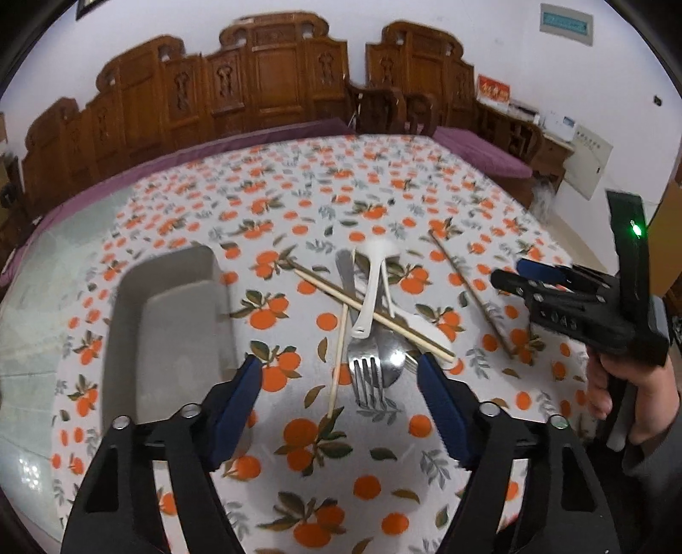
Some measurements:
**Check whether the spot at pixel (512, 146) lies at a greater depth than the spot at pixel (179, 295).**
yes

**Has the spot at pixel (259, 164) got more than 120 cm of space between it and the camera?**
no

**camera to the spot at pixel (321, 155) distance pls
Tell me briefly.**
Close to 53.2 cm.

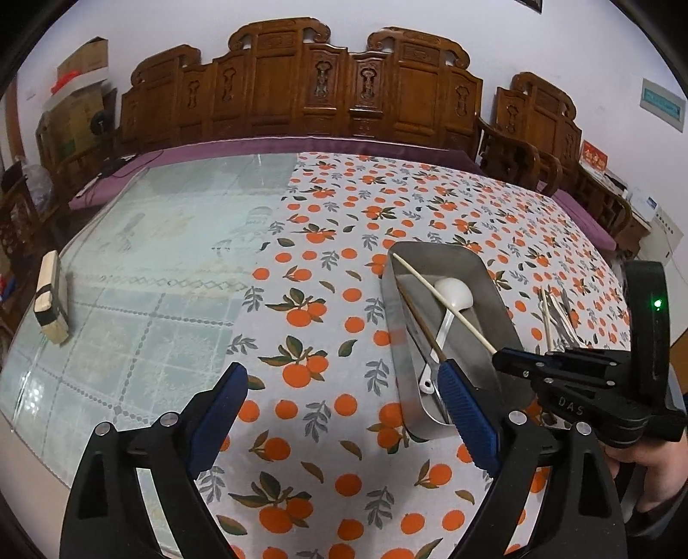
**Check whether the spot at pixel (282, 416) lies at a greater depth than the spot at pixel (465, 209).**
no

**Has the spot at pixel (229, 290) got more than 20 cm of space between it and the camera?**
yes

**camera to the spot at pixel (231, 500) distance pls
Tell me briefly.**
Close to 15.3 cm.

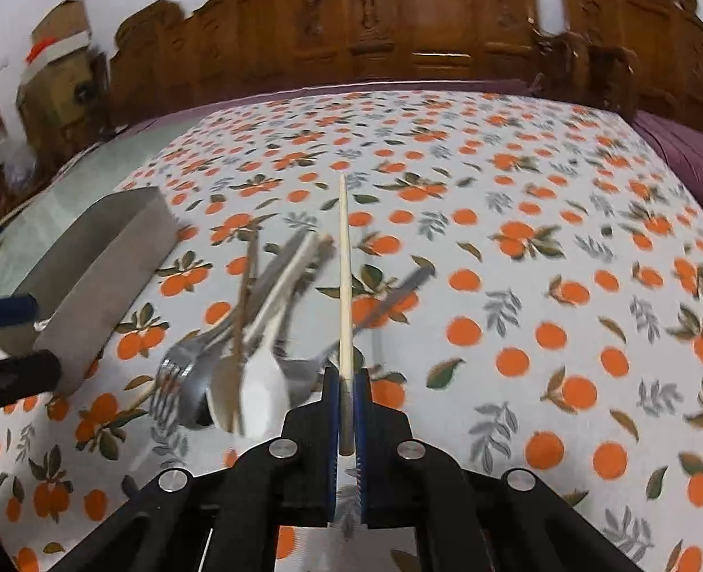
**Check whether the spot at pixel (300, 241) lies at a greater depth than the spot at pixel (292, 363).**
yes

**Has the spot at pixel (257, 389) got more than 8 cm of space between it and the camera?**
yes

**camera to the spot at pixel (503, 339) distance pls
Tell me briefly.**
Close to 18.9 cm.

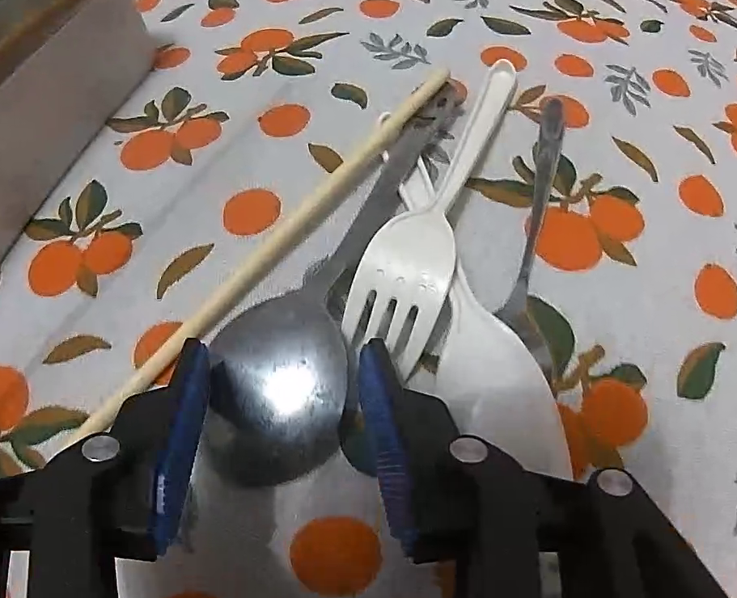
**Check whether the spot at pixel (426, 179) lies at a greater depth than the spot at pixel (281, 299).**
yes

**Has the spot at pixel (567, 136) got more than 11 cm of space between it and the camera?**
yes

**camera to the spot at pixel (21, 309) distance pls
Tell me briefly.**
Close to 14.9 cm.

